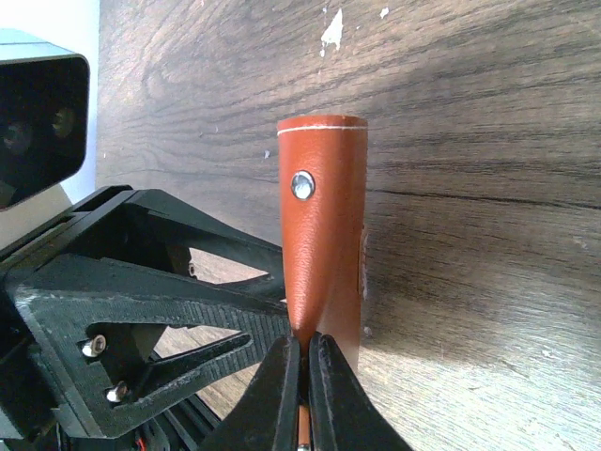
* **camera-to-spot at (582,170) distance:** 10.8 centimeters
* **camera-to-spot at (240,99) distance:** 24.9 centimeters
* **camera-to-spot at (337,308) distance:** 9.7 centimeters
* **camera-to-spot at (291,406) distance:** 6.4 centimeters
